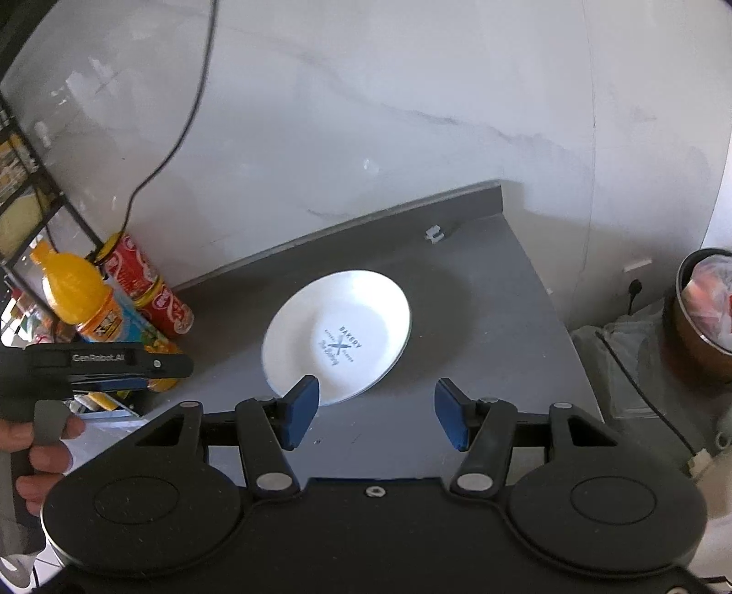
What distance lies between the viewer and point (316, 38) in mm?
281

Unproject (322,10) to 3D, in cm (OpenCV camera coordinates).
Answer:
(-5.6, -30.3, 25.7)

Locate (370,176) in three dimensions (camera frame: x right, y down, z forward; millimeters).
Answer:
(-6, -158, 415)

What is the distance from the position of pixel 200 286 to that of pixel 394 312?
1.115 feet

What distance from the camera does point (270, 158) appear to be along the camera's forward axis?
0.385 metres

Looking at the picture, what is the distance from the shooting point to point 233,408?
378mm

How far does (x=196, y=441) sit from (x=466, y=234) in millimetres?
426

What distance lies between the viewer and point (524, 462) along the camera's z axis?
0.226 m

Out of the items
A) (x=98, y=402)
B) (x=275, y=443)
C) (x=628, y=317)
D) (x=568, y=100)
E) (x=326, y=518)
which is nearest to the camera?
(x=326, y=518)

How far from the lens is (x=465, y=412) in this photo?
0.097m

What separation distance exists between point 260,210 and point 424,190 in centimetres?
22.4

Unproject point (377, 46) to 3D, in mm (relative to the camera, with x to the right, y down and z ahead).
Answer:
(2, -274, 294)

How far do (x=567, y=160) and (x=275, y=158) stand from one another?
1.306 feet

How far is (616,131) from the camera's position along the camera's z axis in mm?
357

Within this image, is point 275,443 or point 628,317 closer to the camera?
point 275,443

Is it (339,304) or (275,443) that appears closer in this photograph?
(275,443)

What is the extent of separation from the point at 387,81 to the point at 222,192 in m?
0.256

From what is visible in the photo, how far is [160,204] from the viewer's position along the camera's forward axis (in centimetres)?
40.7

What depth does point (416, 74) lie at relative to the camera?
0.320 meters

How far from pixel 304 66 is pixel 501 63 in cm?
22.5

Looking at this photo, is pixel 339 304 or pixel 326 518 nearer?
pixel 326 518

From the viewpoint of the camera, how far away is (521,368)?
0.984ft

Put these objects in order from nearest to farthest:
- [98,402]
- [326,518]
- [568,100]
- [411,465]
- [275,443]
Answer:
[326,518], [275,443], [411,465], [568,100], [98,402]
